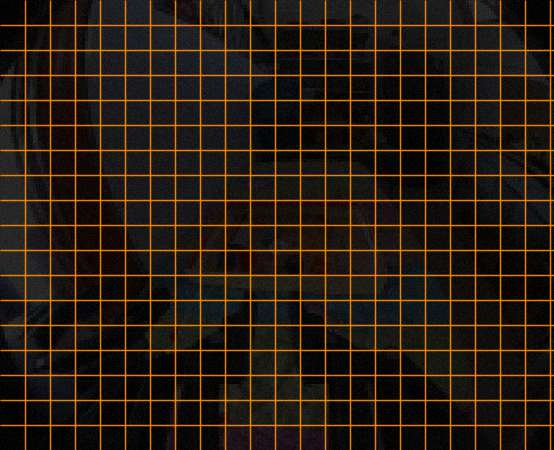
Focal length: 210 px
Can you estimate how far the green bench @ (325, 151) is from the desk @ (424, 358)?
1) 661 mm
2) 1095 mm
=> 2
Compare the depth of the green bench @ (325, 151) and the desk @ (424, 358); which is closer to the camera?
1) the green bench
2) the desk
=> 2
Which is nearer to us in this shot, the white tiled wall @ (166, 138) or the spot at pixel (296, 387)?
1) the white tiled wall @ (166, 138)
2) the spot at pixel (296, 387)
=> 2
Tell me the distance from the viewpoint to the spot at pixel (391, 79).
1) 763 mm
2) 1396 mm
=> 2
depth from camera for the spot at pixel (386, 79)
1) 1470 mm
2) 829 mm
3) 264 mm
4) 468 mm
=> 1
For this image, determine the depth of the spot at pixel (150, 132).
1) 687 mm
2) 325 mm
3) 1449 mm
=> 2
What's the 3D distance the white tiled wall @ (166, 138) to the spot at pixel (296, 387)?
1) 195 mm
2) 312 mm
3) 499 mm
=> 3
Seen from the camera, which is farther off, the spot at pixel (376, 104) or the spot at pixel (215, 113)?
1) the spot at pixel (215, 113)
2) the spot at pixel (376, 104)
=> 2
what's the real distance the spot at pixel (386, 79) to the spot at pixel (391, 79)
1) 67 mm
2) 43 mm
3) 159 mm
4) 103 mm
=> 4
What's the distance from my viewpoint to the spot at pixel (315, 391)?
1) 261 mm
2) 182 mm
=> 2
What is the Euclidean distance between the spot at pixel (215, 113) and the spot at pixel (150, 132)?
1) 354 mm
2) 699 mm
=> 1
